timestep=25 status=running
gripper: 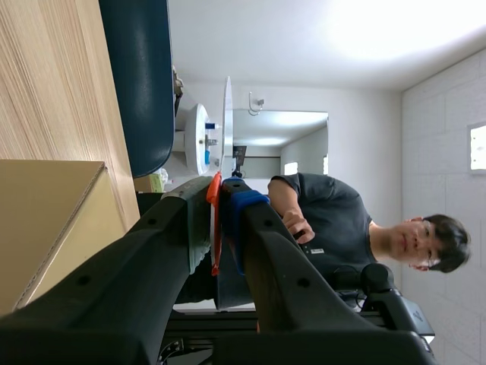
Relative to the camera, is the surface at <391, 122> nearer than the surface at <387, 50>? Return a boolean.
False
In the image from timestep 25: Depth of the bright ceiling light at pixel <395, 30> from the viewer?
~1.66 metres
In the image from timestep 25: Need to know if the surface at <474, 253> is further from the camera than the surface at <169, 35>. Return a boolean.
True
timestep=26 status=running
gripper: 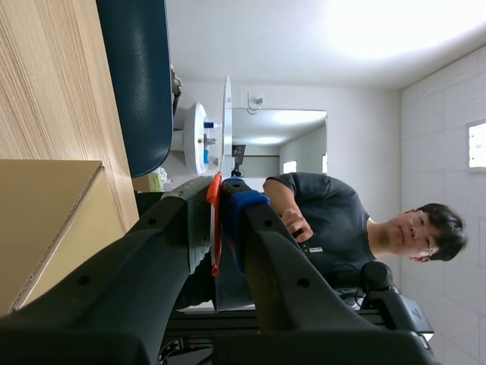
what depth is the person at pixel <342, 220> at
~1.06 metres
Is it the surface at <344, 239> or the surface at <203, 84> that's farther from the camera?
The surface at <203, 84>
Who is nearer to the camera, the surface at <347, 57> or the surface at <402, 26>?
The surface at <402, 26>
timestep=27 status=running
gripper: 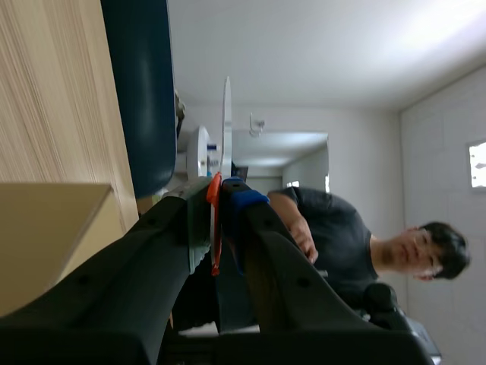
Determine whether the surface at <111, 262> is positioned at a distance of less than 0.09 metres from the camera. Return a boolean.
True
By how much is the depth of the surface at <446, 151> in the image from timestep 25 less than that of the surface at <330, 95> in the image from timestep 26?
0.49 metres
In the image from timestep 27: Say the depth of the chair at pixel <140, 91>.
~0.52 metres
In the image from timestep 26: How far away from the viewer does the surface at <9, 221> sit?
~0.13 metres
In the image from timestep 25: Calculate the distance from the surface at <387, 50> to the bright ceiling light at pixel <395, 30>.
~0.23 metres
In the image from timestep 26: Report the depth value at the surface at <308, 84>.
~2.53 metres
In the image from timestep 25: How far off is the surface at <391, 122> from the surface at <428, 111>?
~0.35 metres
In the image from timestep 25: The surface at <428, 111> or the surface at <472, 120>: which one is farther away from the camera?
The surface at <428, 111>
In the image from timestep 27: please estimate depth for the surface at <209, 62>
~1.88 metres
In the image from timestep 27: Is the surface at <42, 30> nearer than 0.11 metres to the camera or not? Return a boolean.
False
